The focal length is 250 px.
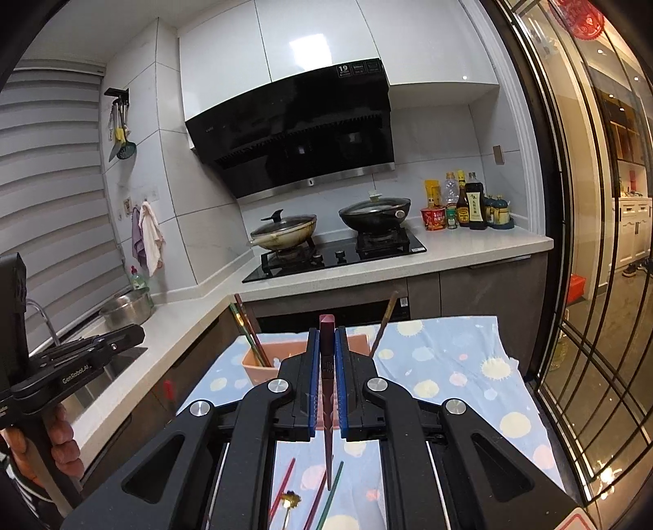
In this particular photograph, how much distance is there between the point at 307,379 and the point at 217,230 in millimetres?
1251

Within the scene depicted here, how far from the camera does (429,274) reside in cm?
83.3

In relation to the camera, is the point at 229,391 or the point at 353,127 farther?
the point at 353,127

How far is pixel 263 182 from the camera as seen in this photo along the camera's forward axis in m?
1.276

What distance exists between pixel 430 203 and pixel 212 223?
113.0 cm

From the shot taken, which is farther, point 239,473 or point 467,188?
point 467,188

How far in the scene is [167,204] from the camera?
0.863 meters

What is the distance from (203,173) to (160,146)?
316 millimetres

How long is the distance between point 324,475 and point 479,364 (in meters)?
0.344

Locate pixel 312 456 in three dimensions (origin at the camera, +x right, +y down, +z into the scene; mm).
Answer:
(-24, 279, 313)

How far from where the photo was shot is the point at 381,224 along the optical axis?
102.1 cm

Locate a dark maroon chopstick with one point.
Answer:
(327, 412)

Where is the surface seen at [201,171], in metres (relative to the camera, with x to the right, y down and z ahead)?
(-0.627, -0.505, 1.062)

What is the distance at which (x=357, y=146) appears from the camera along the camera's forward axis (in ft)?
3.686

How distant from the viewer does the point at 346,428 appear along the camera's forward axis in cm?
6.1

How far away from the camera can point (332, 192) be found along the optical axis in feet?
4.400

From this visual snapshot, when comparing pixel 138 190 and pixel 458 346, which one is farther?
pixel 138 190

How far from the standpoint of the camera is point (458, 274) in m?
0.816
